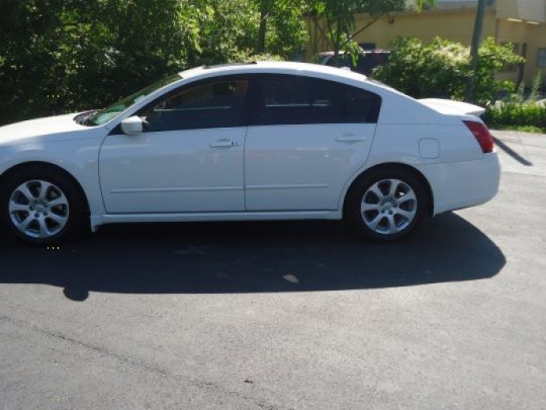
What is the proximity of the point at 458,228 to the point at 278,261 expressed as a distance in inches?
85.3

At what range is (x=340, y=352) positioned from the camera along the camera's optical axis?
13.9 feet

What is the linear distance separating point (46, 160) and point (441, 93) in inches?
438

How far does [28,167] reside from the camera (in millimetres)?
6000

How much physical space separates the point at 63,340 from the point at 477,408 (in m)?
2.50

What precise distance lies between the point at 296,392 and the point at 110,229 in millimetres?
3532

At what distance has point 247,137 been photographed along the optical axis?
6.10m

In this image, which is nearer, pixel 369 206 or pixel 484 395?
pixel 484 395

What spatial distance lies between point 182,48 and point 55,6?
2.21m

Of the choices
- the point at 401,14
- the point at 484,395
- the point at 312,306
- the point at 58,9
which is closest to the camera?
the point at 484,395

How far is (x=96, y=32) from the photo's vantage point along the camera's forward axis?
11.7 m

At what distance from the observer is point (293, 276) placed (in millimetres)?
5540

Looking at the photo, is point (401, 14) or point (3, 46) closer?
point (3, 46)

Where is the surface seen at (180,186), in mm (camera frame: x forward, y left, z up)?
(6075, 827, 163)

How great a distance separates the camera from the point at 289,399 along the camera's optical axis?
368 cm

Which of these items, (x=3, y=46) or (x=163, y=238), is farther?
(x=3, y=46)

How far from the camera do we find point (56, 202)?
19.9 ft

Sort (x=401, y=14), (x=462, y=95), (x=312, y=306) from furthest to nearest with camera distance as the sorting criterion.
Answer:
(x=401, y=14) > (x=462, y=95) > (x=312, y=306)

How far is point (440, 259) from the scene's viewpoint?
6.04 m

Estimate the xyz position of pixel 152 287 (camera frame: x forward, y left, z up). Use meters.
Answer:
(5.26, 0.94, -0.63)

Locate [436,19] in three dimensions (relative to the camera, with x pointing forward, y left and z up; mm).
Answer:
(27602, -6557, 7439)

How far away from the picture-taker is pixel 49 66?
10.8 m

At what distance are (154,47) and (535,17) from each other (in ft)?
80.8
